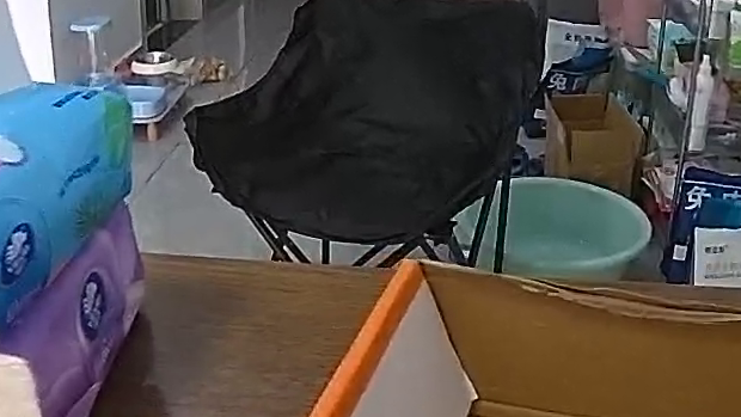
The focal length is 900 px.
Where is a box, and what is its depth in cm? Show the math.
Pixel: (593, 134)
Endpoints: (548, 141), (642, 145)
Size in pixels = sqrt((642 - 548)**2 + (145 - 141)**2) = 94 px
Real size ~ 23.2 cm
Distance from the camera = focal length * real size / size in pixels = 900 * 23.2 / 94 = 222.1 cm
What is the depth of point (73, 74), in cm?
268.8
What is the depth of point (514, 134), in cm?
148.1
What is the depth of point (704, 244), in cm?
156.0
